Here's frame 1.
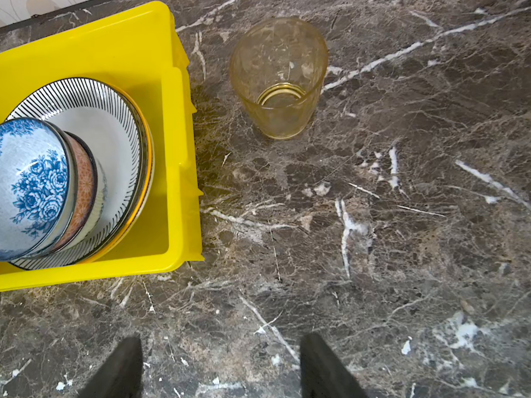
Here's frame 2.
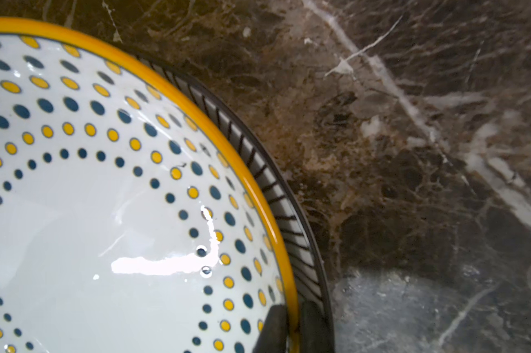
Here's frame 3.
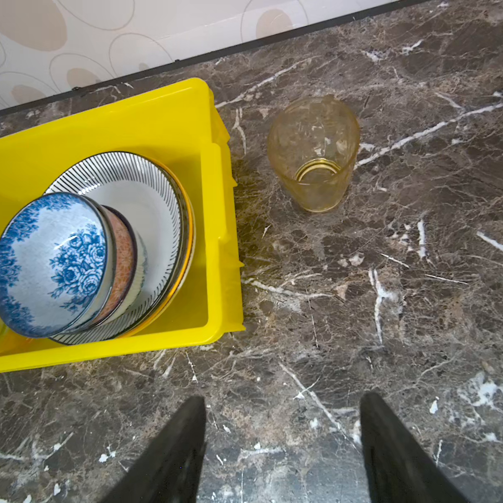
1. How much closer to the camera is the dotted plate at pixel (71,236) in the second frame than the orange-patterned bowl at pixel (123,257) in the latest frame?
11.2 cm
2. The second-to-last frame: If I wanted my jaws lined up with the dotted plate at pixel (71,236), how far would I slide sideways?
10.6 cm left
